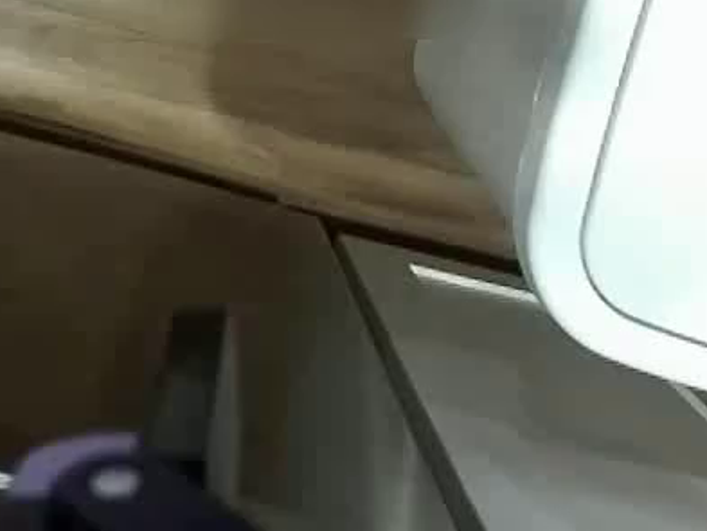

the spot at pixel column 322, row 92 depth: 1228mm
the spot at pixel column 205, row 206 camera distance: 1080mm
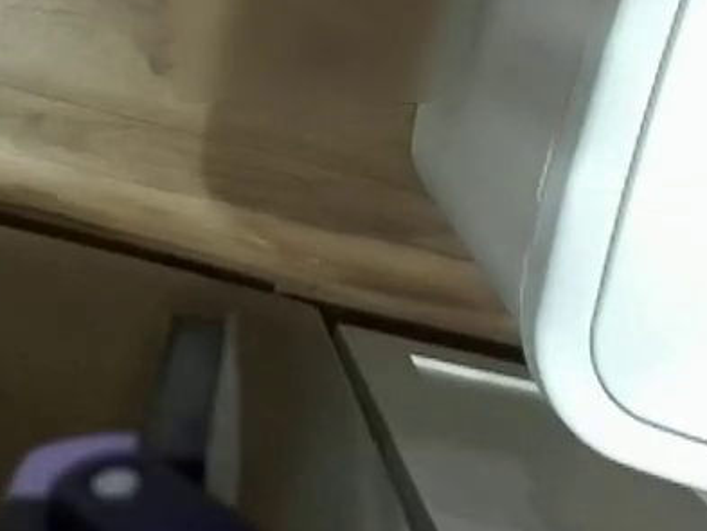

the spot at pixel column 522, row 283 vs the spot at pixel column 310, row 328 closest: the spot at pixel column 522, row 283
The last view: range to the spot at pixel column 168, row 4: 1160mm
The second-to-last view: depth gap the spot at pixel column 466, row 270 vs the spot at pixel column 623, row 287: 471mm
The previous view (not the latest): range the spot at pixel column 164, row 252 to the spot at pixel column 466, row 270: 354mm
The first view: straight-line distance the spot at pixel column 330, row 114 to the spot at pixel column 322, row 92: 22mm
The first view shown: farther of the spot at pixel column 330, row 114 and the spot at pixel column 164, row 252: the spot at pixel column 330, row 114
